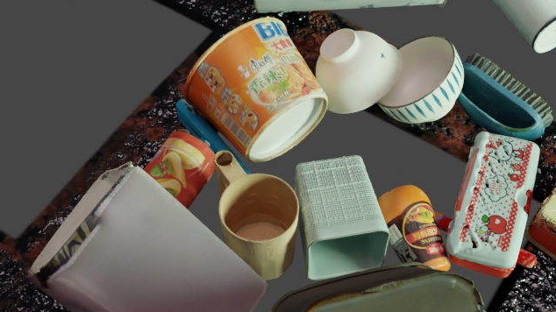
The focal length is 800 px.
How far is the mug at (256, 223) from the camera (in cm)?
89.1
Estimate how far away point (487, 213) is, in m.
0.916
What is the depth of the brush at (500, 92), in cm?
102.2
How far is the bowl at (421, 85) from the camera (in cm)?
100.7
